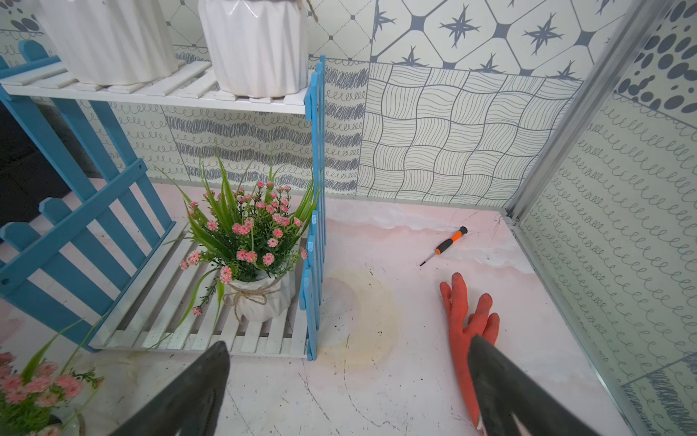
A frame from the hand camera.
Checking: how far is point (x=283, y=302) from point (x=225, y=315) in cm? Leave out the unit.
9.1

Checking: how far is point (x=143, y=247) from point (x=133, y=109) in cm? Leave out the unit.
27.1

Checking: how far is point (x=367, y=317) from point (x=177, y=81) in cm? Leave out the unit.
36.1

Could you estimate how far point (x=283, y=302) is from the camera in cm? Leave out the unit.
33.4

